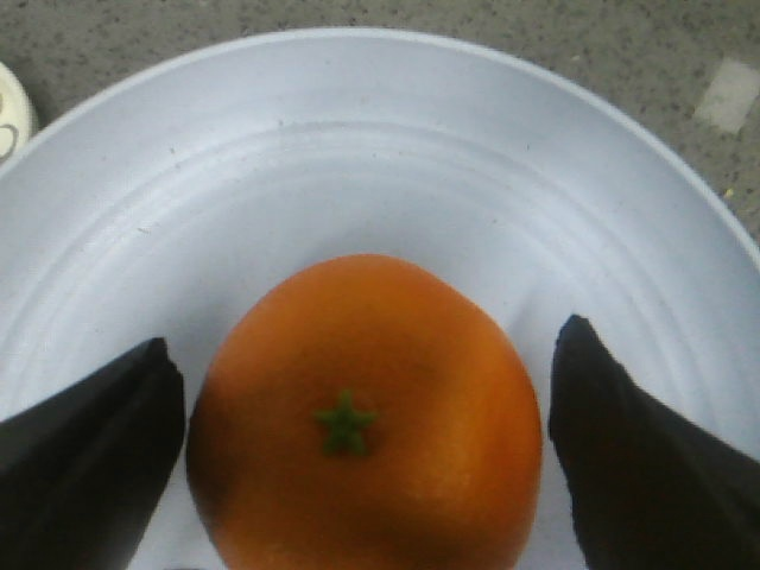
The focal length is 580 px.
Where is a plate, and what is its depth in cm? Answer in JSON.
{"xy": [392, 166], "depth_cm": 17.3}
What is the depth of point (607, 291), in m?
0.163
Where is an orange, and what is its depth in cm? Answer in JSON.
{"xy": [362, 416], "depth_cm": 10.1}
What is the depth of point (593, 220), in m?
0.166
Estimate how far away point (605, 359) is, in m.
0.094
